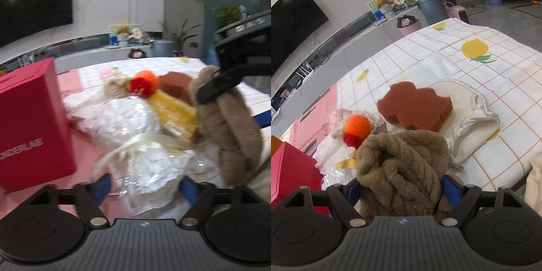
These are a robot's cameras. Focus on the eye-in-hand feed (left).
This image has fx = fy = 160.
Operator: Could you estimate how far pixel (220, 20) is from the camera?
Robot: approximately 178.7cm
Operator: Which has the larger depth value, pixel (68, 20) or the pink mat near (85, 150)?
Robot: pixel (68, 20)
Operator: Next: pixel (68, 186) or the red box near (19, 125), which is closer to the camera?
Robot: the red box near (19, 125)
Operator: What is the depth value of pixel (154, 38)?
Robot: approximately 177.6cm
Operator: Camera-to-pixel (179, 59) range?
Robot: approximately 59.5cm
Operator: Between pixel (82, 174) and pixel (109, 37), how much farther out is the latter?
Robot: approximately 145.7cm
